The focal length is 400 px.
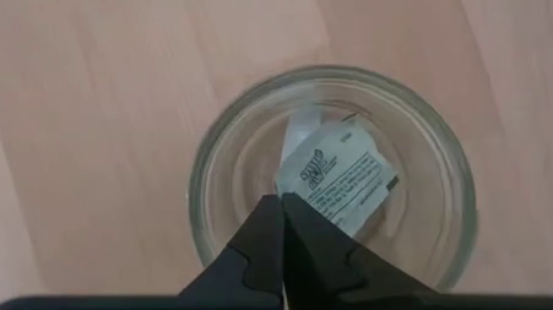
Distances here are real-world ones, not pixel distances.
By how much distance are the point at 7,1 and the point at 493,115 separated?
190 mm

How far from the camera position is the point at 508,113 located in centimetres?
14.5

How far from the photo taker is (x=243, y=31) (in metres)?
0.148

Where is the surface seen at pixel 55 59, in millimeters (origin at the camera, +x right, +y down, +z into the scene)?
(-88, -38, 150)

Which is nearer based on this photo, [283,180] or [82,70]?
[283,180]

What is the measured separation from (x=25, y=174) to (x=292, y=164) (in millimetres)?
114

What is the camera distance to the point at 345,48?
14.6 centimetres

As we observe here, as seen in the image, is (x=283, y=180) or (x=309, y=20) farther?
(x=309, y=20)

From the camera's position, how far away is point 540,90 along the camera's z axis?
14.5cm

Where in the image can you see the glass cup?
(335, 180)

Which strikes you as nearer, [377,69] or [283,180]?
[283,180]

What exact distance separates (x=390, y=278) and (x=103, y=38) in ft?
0.447

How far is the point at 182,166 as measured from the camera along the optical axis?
149 mm

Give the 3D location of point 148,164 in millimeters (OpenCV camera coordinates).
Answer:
(-49, 4, 150)

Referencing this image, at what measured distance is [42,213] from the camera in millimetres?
152

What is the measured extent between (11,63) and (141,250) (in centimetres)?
9.3

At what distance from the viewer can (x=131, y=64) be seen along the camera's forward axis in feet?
0.489

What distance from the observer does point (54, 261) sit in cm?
15.2
